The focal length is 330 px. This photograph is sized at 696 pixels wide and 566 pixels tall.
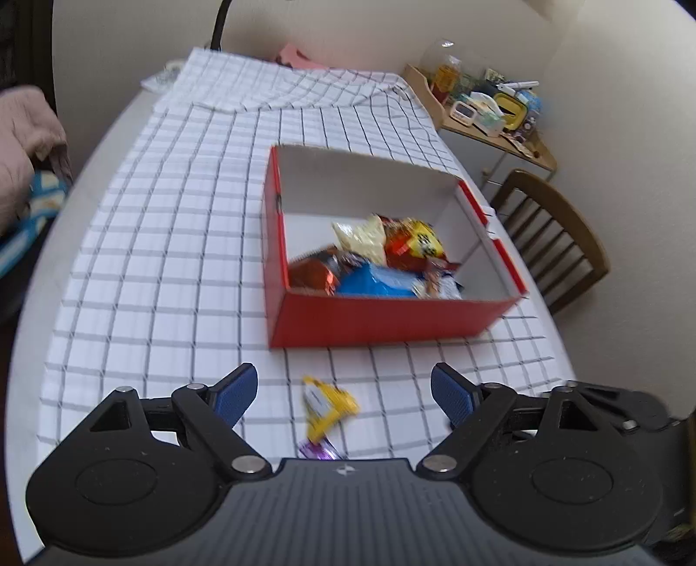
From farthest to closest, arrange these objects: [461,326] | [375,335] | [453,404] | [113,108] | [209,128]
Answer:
[113,108]
[209,128]
[461,326]
[375,335]
[453,404]

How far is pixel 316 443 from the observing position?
274 mm

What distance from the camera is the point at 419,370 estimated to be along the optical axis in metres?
0.362

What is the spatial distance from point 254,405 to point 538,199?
996mm

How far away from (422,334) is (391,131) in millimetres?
565

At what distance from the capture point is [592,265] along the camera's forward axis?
2.600 ft

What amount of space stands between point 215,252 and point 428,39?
1.048m

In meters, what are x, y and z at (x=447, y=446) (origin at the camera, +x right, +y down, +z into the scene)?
(0.024, 0.036, 0.066)

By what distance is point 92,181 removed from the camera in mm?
363

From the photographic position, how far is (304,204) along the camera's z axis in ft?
1.419

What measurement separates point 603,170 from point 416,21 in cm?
82.7

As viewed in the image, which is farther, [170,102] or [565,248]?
[565,248]

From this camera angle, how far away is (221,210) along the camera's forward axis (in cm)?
40.8

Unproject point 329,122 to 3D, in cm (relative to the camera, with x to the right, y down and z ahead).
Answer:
(-3.4, -36.9, 65.2)

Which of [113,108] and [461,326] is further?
[113,108]

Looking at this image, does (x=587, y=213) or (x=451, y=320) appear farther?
(x=587, y=213)

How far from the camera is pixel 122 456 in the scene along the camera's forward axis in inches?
2.07

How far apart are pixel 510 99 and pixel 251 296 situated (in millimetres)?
1141

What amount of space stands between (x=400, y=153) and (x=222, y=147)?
373 mm

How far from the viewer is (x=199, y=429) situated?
0.071 metres

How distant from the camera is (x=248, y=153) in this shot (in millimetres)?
500

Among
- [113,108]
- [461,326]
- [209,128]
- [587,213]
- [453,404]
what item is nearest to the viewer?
[453,404]

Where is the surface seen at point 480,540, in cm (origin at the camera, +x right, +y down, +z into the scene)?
(2.2, 4.1, 3.8)
